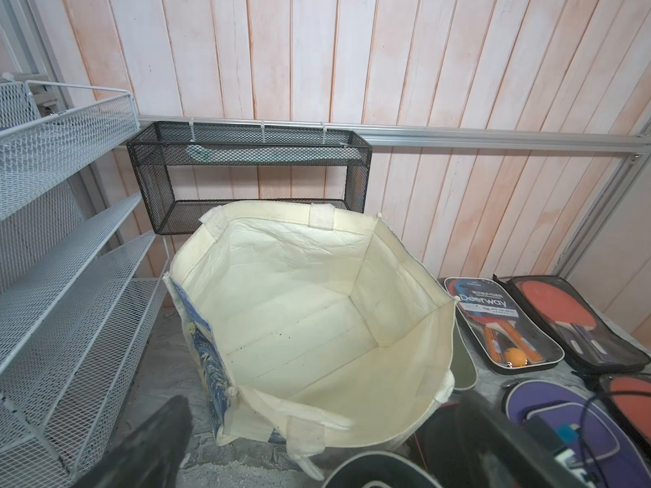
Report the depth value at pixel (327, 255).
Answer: Looks like 0.434m.
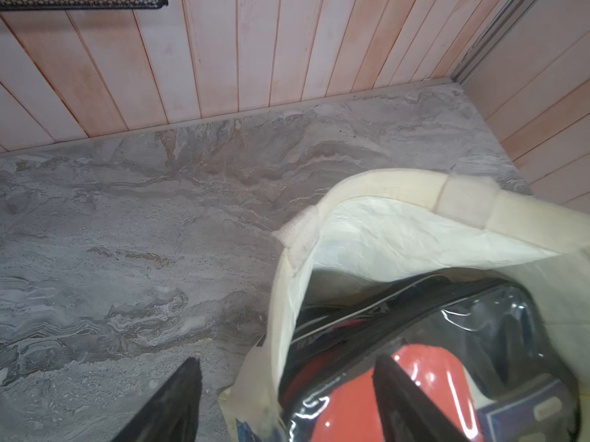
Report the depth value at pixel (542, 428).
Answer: Looks like 0.210m.
